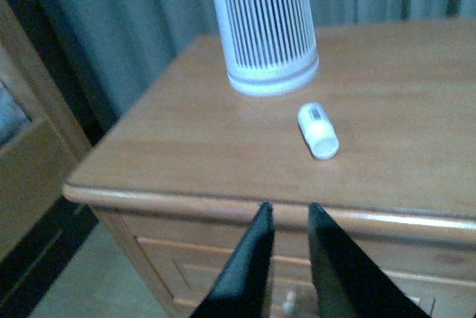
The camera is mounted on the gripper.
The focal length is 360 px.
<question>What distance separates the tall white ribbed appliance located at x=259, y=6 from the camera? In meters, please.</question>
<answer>Approximately 0.436 meters</answer>
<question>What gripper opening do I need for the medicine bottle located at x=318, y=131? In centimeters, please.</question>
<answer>Approximately 3.2 centimeters</answer>
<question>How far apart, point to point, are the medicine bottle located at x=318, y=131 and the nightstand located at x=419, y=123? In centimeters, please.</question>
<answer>Approximately 12.3 centimeters</answer>
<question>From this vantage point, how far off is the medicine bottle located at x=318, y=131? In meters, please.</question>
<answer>Approximately 0.364 meters</answer>
